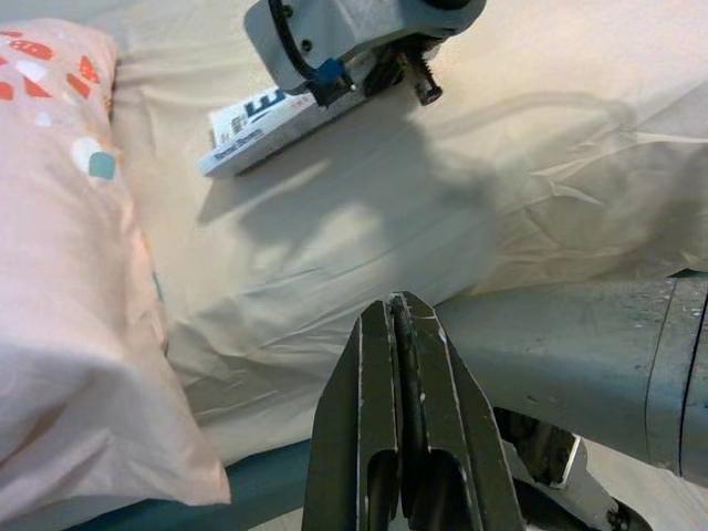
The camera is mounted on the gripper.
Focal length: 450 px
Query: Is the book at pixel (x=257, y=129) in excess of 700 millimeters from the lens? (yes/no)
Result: No
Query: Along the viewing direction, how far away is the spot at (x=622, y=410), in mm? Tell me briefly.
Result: 224 millimeters, roughly.
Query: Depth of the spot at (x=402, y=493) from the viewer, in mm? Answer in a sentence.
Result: That's 74 millimeters.
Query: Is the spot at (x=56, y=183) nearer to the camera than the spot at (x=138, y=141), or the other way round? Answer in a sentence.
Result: The spot at (x=56, y=183) is closer.
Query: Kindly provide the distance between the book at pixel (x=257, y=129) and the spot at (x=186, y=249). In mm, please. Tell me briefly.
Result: 102 millimeters or so.
